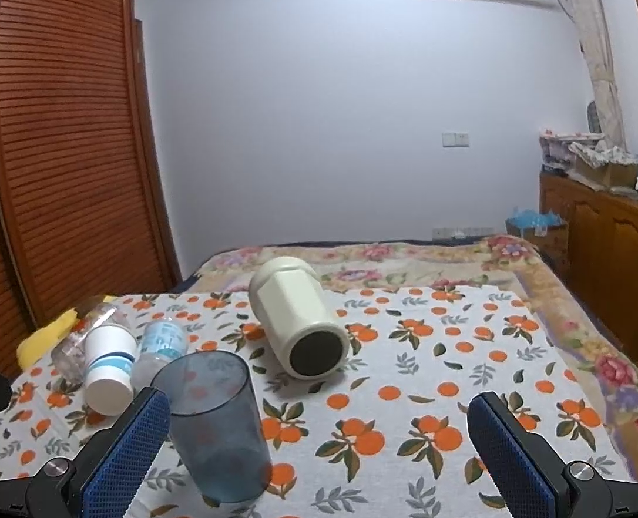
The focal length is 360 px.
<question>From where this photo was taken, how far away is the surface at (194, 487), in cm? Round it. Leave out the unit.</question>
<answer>23</answer>
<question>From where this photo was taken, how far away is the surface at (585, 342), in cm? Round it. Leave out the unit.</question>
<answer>71</answer>
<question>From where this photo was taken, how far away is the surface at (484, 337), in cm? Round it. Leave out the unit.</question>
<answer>38</answer>
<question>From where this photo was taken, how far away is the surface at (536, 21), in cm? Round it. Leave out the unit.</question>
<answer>167</answer>
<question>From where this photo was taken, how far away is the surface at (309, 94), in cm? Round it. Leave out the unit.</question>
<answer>208</answer>
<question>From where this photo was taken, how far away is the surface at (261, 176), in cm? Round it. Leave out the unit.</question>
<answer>230</answer>
